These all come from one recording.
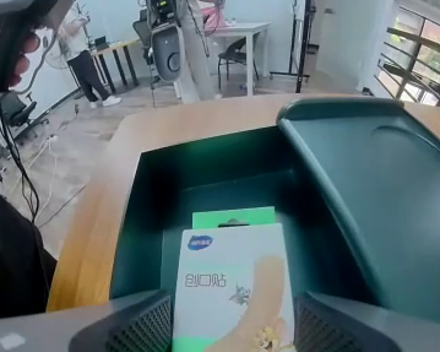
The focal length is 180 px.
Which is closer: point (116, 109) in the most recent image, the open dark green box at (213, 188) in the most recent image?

The open dark green box at (213, 188) in the most recent image.

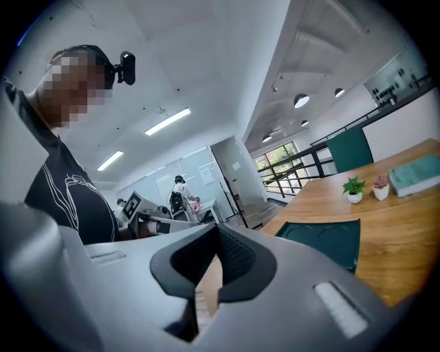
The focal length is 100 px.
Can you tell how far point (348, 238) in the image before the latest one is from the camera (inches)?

Approx. 2.8 inches.

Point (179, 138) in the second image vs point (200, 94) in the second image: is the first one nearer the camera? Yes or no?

No.

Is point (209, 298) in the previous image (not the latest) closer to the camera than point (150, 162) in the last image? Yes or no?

Yes.

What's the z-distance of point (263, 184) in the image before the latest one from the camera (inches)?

Approx. 6.8 inches.

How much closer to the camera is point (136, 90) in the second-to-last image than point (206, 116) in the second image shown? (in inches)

20.4 inches.

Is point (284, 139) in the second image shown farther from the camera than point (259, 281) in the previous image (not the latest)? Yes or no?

Yes.

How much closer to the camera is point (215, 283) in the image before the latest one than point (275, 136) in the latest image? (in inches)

186.7 inches.

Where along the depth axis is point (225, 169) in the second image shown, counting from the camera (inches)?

Approx. 149.0 inches.

